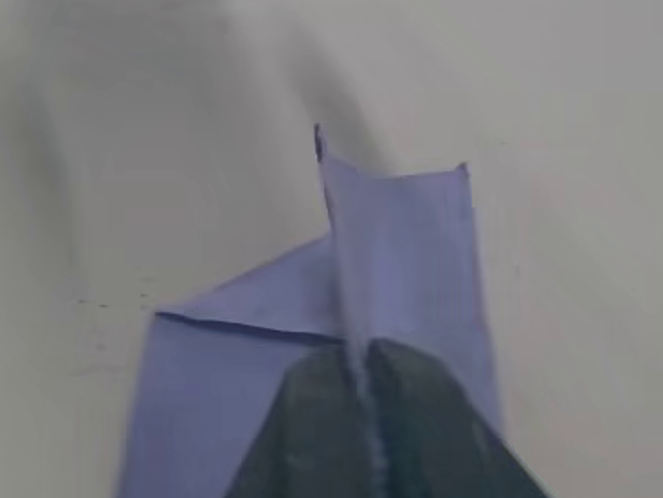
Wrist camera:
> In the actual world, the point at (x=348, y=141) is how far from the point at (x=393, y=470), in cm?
14 cm
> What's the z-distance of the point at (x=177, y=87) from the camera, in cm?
20 cm
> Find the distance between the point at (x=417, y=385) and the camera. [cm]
8 cm
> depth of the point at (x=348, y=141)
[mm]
199 mm
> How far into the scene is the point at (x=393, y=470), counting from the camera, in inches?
3 in
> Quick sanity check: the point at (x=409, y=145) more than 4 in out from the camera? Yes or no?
yes
